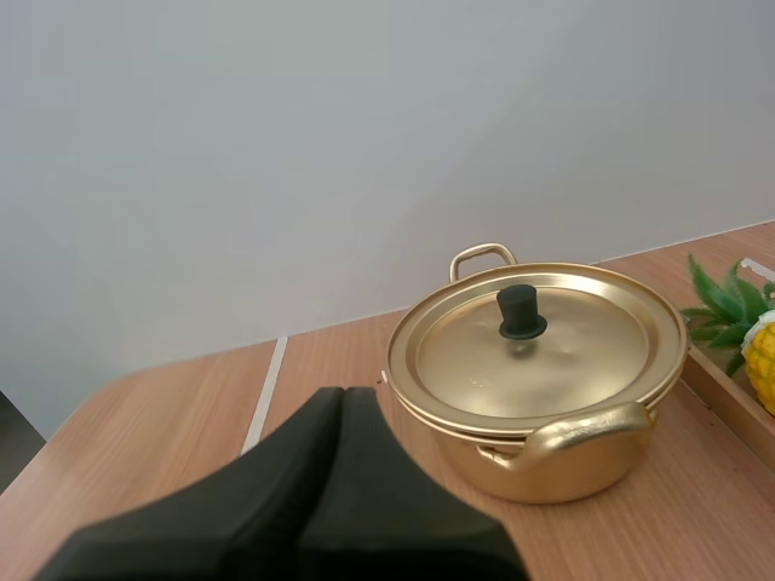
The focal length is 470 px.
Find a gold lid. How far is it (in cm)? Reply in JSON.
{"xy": [612, 344], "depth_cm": 25.2}
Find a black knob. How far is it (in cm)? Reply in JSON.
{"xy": [517, 301], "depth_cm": 26.5}
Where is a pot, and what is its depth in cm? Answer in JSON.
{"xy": [537, 368], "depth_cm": 24.7}
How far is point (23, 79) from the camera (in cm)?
38.1
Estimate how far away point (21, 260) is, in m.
0.456
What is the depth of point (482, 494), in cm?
27.2
